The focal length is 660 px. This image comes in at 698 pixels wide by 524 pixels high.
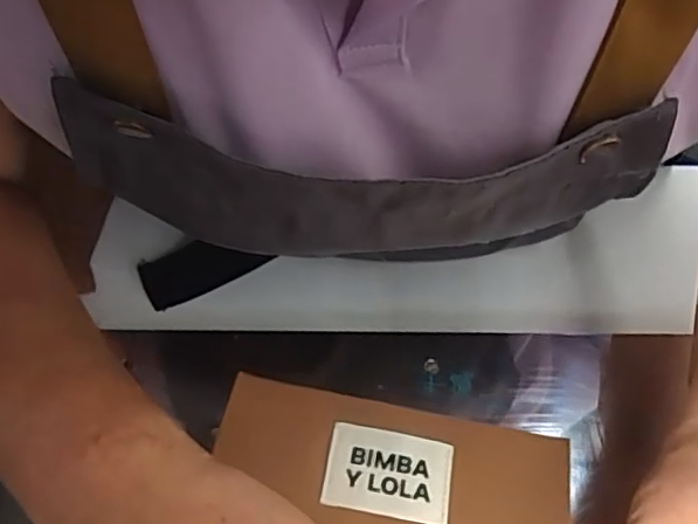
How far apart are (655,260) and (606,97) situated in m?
0.22

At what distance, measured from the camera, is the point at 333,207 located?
25.1cm

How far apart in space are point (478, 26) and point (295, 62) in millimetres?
62

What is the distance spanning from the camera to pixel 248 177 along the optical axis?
0.23 m

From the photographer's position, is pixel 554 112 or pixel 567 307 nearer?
pixel 554 112

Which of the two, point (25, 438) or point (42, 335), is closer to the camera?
point (25, 438)

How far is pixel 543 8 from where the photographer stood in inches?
8.79

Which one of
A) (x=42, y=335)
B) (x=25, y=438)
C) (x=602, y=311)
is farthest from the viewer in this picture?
(x=602, y=311)

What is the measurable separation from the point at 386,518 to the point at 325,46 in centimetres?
20.4

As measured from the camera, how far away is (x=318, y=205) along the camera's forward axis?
24.9 cm

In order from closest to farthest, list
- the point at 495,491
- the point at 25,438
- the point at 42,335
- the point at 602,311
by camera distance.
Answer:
1. the point at 25,438
2. the point at 42,335
3. the point at 495,491
4. the point at 602,311

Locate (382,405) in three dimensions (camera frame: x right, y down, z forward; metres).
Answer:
(0.017, 0.073, 0.334)

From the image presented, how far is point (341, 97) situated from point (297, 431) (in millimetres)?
164

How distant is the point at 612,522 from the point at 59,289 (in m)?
0.30

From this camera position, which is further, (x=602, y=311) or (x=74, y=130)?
(x=602, y=311)

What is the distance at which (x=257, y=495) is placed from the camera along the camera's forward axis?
0.705 ft

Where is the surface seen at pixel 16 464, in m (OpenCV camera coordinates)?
(-0.120, 0.073, 0.229)

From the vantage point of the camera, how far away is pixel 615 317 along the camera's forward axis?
407 millimetres

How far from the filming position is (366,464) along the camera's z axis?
312mm

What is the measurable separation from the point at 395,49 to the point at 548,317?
0.737 feet

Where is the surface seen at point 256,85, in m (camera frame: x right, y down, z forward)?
(-0.031, -0.058, 0.227)

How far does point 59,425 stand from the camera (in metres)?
0.22

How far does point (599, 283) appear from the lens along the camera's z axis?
42.1 cm
